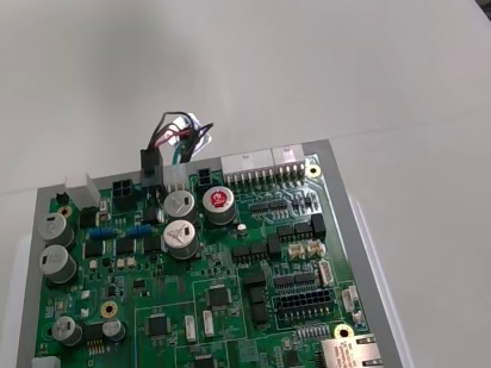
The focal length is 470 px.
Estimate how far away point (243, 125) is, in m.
0.510
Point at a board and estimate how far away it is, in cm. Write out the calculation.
Location: (279, 294)
Edges: (38, 313), (351, 272)
Apparent size = sqrt((351 - 38)**2 + (313 - 272)**2) = 316 px
Physical size ~ 17.2 cm
Depth = focal length * physical size / apparent size = 470 * 17.2 / 316 = 25.6 cm
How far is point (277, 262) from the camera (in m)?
0.255
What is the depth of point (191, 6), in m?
0.658
